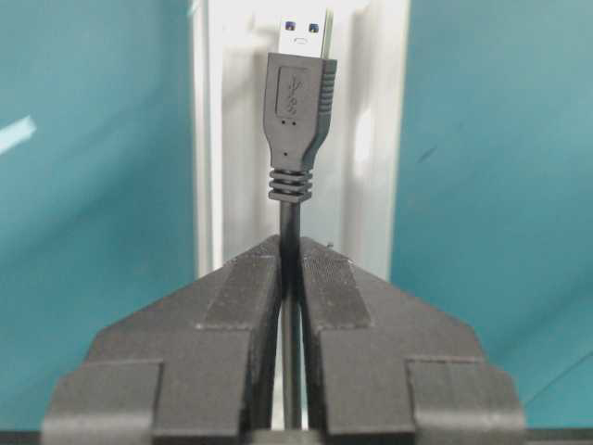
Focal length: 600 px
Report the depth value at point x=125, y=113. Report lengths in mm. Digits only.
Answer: 184
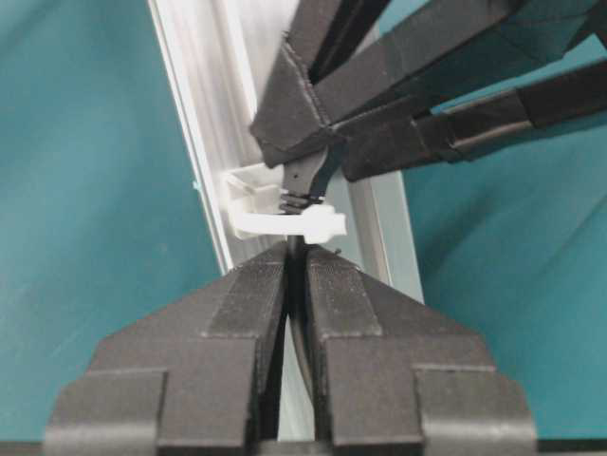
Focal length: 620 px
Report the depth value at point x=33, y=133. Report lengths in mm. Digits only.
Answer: 186
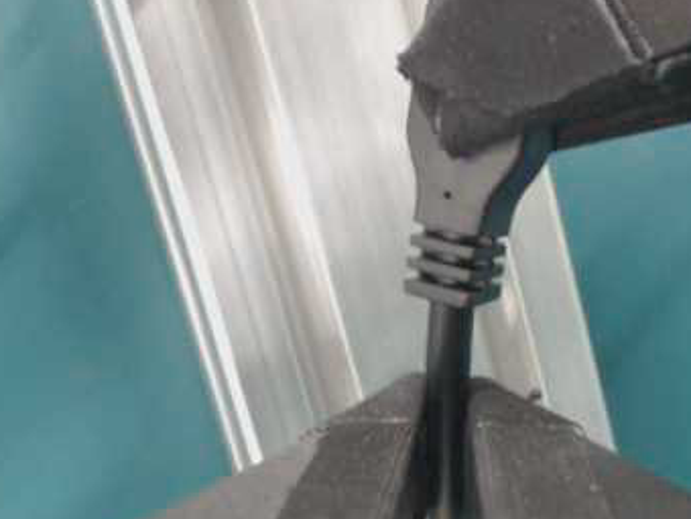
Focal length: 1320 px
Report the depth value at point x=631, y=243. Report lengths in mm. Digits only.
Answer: 251
